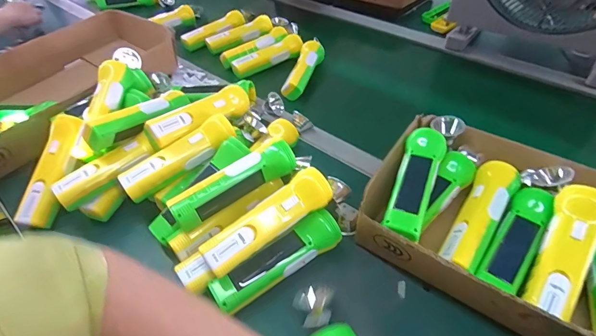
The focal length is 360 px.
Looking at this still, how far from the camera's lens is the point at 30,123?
1.842ft

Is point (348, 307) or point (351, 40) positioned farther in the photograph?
point (351, 40)

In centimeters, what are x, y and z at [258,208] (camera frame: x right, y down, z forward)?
(-4.5, 4.7, 41.2)

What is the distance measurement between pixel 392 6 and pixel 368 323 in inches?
32.05

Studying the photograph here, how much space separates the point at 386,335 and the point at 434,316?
56 millimetres

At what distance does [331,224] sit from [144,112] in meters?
0.316

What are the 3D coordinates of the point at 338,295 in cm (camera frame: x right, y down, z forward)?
(4.8, 15.1, 42.3)

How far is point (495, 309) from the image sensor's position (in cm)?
35.9

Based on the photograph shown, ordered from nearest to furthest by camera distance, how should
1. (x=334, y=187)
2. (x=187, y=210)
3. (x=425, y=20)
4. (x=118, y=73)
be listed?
(x=187, y=210) → (x=334, y=187) → (x=118, y=73) → (x=425, y=20)

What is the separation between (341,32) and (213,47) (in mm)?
378

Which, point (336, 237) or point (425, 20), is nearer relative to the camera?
point (336, 237)

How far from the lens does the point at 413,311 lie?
1.308ft

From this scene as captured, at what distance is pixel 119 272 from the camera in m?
0.274

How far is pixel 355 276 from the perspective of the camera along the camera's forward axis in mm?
434

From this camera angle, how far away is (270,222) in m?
0.405

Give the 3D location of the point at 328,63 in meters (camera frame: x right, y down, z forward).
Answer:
(0.090, -0.309, 1.059)

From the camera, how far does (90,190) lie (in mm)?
481

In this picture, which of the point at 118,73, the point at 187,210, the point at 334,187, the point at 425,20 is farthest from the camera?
the point at 425,20

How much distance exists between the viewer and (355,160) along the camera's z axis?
576mm

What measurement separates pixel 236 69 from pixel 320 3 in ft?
1.428

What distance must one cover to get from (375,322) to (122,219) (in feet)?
1.222

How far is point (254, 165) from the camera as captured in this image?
44.3 centimetres
